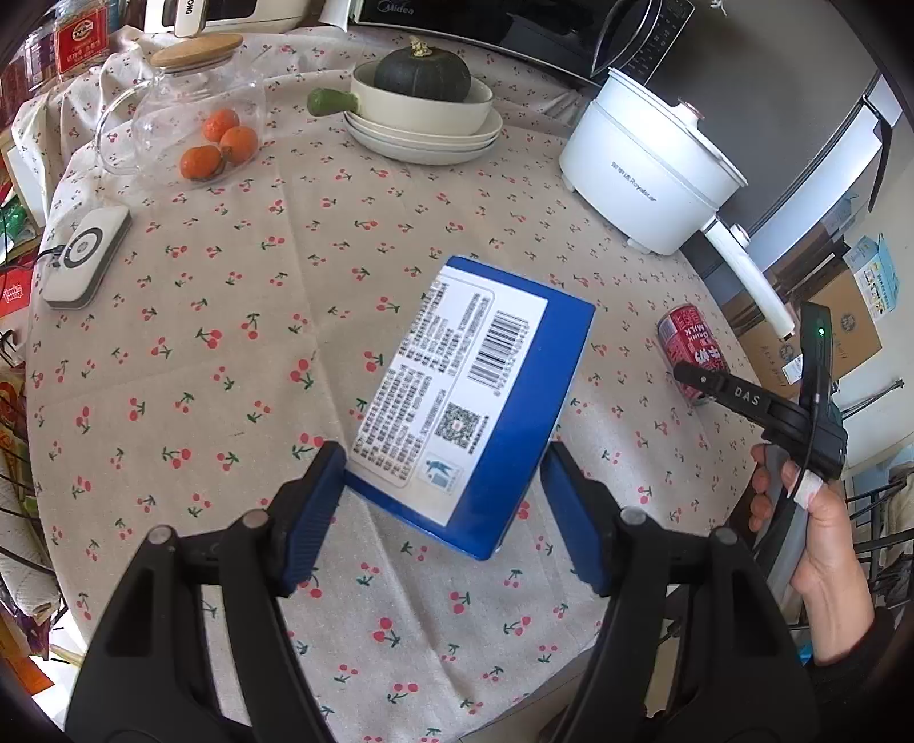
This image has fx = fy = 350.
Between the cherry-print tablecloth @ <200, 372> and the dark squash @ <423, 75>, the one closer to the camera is the cherry-print tablecloth.
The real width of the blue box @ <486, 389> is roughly 0.053 m.
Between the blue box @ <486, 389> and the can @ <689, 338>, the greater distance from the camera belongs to the can.
